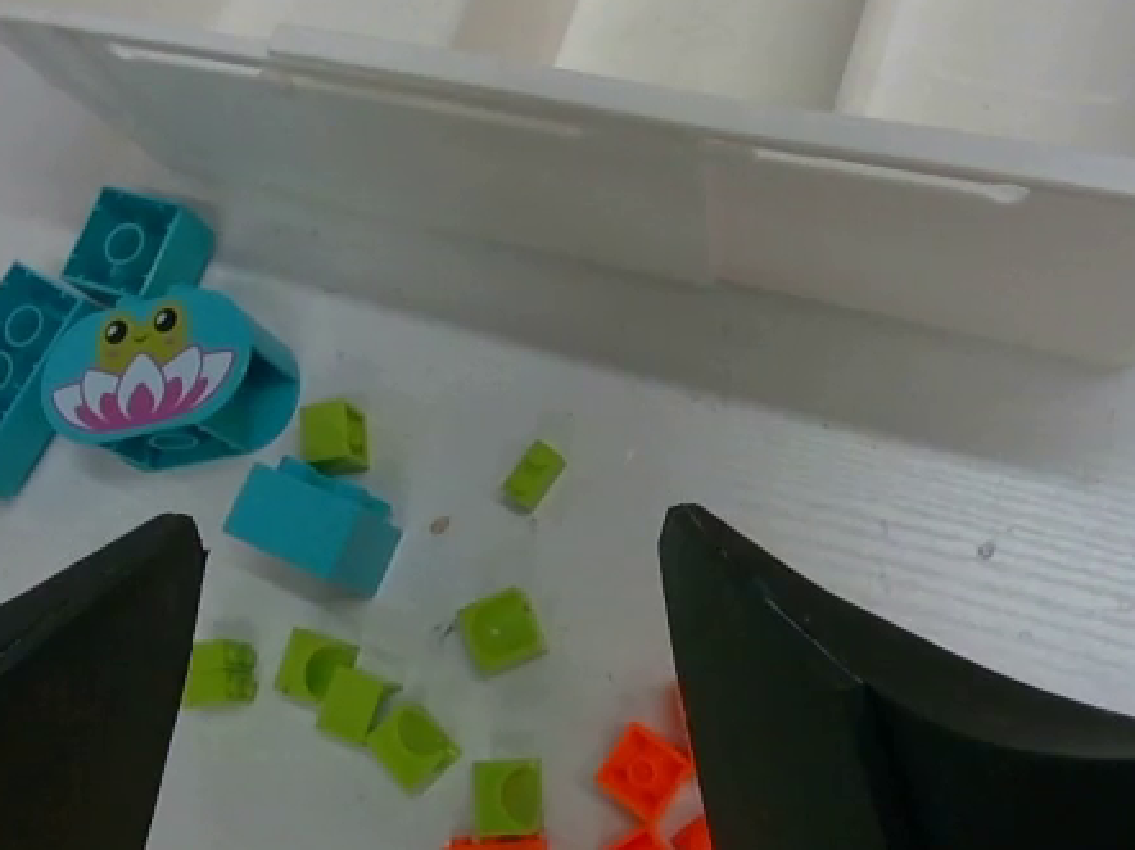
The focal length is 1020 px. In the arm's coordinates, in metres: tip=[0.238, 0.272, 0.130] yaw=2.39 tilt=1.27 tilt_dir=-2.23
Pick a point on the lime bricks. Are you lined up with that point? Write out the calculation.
Lime bricks: pixel (409, 740)
Where the gripper would land if lowered straight down: (572, 636)
Offset right in the picture ≈ -0.036 m
Offset up in the picture ≈ -0.024 m
Picture right, in the arm's axes = (cos(yaw), sin(yaw)) = (cos(2.39), sin(2.39)) = (-0.731, 0.683)
Picture up, in the arm's axes = (-sin(yaw), cos(yaw)) = (-0.683, -0.731)
Move = offset right × picture right + offset up × picture up = -0.036 × (-0.731, 0.683) + (-0.024) × (-0.683, -0.731) = (0.043, -0.007) m
Target = tip + move = (0.238, 0.272) + (0.043, -0.007) = (0.281, 0.265) m
Length of the move = √(0.043² + (-0.007)²) = 0.044 m
Lined up (within 0.02 m)? 0.044 ≥ 0.02, so no
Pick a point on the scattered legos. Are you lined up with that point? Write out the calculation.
Scattered legos: pixel (502, 630)
Where the gripper would land if lowered straight down: (572, 636)
Offset right in the picture ≈ -0.015 m
Offset up in the picture ≈ 0.000 m
Picture right, in the arm's axes = (cos(yaw), sin(yaw)) = (cos(2.39), sin(2.39)) = (-0.731, 0.683)
Picture up, in the arm's axes = (-sin(yaw), cos(yaw)) = (-0.683, -0.731)
Move = offset right × picture right + offset up × picture up = -0.015 × (-0.731, 0.683) + 0.000 × (-0.683, -0.731) = (0.011, -0.010) m
Target = tip + move = (0.238, 0.272) + (0.011, -0.010) = (0.249, 0.262) m
Length of the move = √(0.011² + (-0.010)²) = 0.015 m
Lined up (within 0.02 m)? 0.015 < 0.02, so yes
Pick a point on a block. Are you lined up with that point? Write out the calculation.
Block: pixel (311, 522)
Where the gripper would land if lowered straight down: (572, 636)
Offset right in the picture ≈ -0.054 m
Offset up in the picture ≈ 0.024 m
Picture right, in the arm's axes = (cos(yaw), sin(yaw)) = (cos(2.39), sin(2.39)) = (-0.731, 0.683)
Picture up, in the arm's axes = (-sin(yaw), cos(yaw)) = (-0.683, -0.731)
Move = offset right × picture right + offset up × picture up = -0.054 × (-0.731, 0.683) + 0.024 × (-0.683, -0.731) = (0.023, -0.054) m
Target = tip + move = (0.238, 0.272) + (0.023, -0.054) = (0.261, 0.218) m
Length of the move = √(0.023² + (-0.054)²) = 0.059 m
Lined up (within 0.02 m)? 0.059 ≥ 0.02, so no
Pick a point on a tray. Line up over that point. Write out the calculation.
Tray: pixel (486, 163)
Where the gripper would land if lowered straight down: (572, 636)
Offset right in the picture ≈ -0.002 m
Offset up in the picture ≈ 0.091 m
Picture right, in the arm's axes = (cos(yaw), sin(yaw)) = (cos(2.39), sin(2.39)) = (-0.731, 0.683)
Picture up, in the arm's axes = (-sin(yaw), cos(yaw)) = (-0.683, -0.731)
Move = offset right × picture right + offset up × picture up = -0.002 × (-0.731, 0.683) + 0.091 × (-0.683, -0.731) = (-0.061, -0.068) m
Target = tip + move = (0.238, 0.272) + (-0.061, -0.068) = (0.177, 0.204) m
Length of the move = √((-0.061)² + (-0.068)²) = 0.091 m
Lined up already (within 0.02 m)? 0.091 ≥ 0.02, so no
